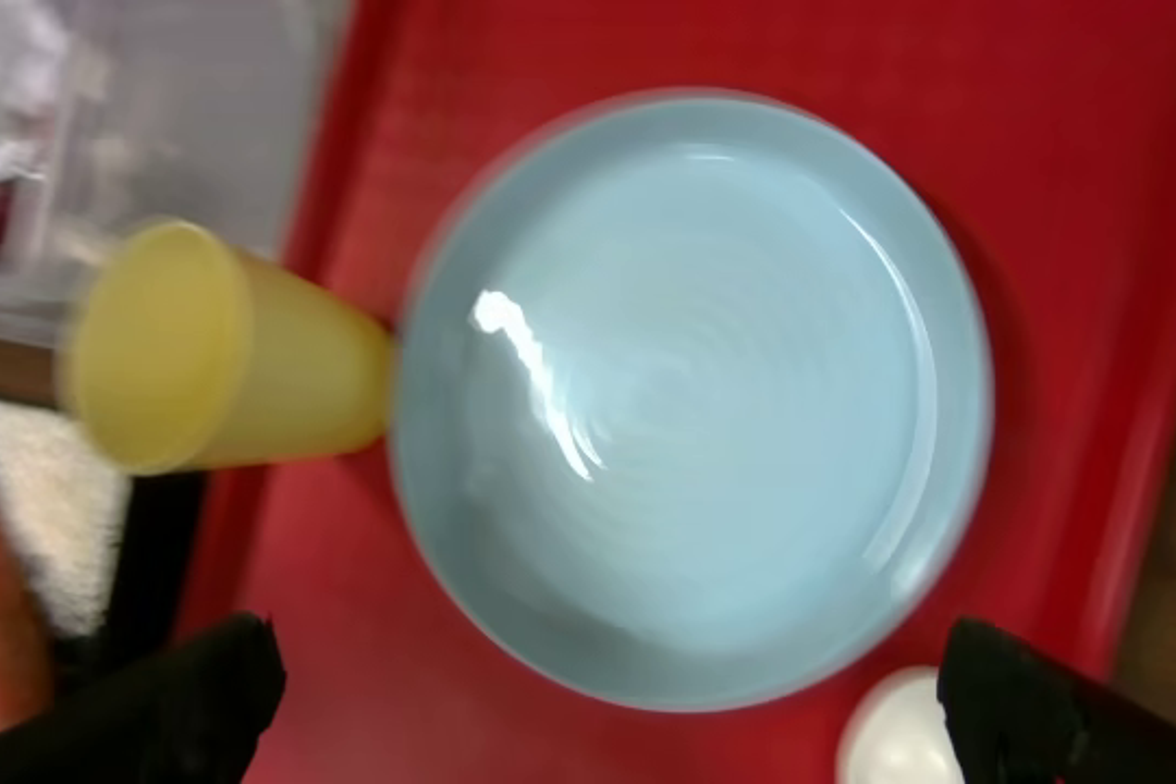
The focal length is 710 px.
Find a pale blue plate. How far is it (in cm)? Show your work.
Position in the image: (691, 438)
Edges: (691, 96), (691, 708)
Span in pixels = 708 - 96 = 612 px
Real span ≈ 18.5 cm
Depth = focal length · real span / span in pixels = 710 · 18.5 / 612 = 21.5 cm
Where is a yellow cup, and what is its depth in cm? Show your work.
Position in the image: (236, 347)
Edges: (179, 470), (281, 270)
Span in pixels = √((281 - 179)² + (470 - 270)²) = 225 px
Real span ≈ 6.5 cm
Depth = focal length · real span / span in pixels = 710 · 6.5 / 225 = 20.5 cm
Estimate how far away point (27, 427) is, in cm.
35.8
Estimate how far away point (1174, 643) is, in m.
0.178
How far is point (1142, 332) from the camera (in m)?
0.181
